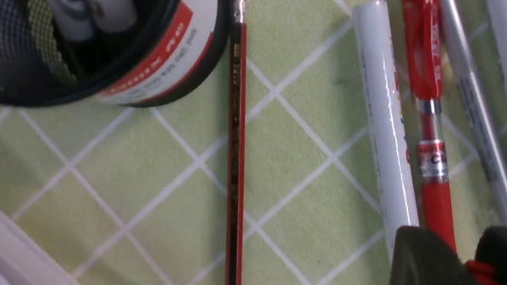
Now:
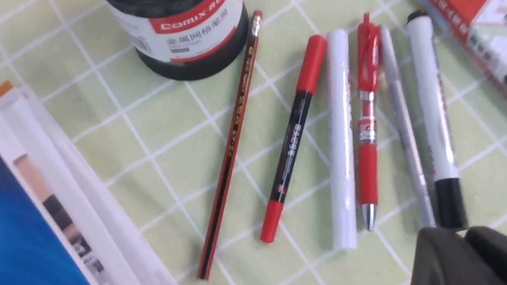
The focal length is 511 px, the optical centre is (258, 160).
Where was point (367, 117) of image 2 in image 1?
[431, 142]
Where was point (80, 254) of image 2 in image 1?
out of view
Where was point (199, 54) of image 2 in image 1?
[162, 91]
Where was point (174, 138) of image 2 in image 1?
[153, 197]
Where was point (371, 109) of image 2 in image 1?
[435, 127]
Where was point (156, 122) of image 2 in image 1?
[121, 176]
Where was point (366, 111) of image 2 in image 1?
[429, 131]
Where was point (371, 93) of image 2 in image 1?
[434, 101]
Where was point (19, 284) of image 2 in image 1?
out of view
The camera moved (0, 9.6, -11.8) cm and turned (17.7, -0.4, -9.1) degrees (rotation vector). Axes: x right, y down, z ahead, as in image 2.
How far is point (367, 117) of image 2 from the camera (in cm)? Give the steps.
Same point in image 1: (431, 142)
Lens distortion: small
Without the rotation = (431, 142) rotated by (-17.7, 0.4, 9.1) degrees = (431, 333)
Shift in y = 333 - 117 = 216 px
Pixels from centre = 333 - 160 = 173 px
Depth = (focal length * move down - pixels from centre * move ahead) / shift = (511 * 9.6 - 173 * (-11.8)) / 216 = (4905.6 - (-2041.4)) / 216 = 6947 / 216 = 32.2 cm
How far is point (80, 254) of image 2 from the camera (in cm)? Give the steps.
Same point in image 1: out of view, so can't triangulate
Depth by eye ≈ 28.8 cm
